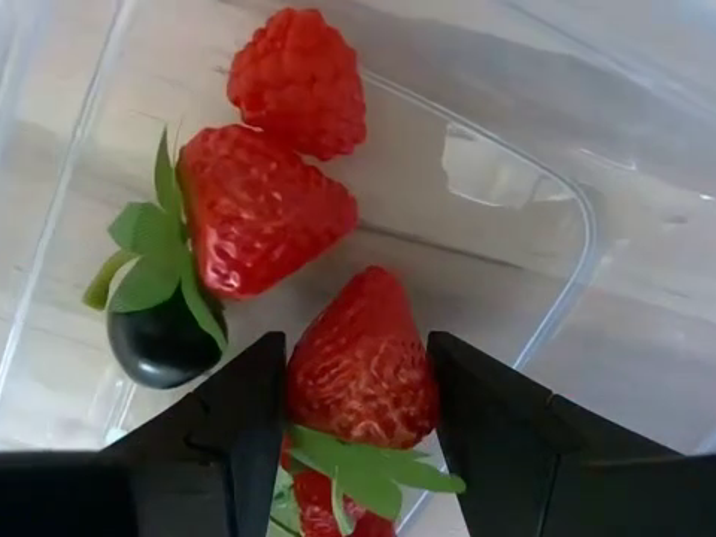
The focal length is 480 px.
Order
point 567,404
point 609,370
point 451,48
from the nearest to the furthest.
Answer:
1. point 567,404
2. point 451,48
3. point 609,370

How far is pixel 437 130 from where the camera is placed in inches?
4.17

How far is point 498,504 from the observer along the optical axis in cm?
7.5

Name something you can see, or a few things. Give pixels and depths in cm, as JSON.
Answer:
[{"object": "red strawberry", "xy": [363, 358], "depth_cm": 8.8}]

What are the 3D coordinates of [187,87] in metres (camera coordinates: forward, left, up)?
(0.105, 0.038, 0.040)

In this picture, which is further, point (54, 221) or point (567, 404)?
point (54, 221)

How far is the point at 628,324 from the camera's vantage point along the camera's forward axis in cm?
11.8

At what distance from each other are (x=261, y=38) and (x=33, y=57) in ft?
0.195

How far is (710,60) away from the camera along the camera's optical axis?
10.1cm

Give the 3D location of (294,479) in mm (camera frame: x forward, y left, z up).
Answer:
(98, 13, -44)

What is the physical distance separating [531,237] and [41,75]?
0.118 metres

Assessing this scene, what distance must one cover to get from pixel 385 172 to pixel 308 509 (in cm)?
7.4

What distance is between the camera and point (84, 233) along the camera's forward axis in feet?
0.379

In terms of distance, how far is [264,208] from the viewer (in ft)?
0.275

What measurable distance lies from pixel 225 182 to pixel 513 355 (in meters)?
0.080

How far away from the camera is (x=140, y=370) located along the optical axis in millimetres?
97

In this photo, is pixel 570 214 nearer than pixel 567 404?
No

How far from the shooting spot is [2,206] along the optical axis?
114mm
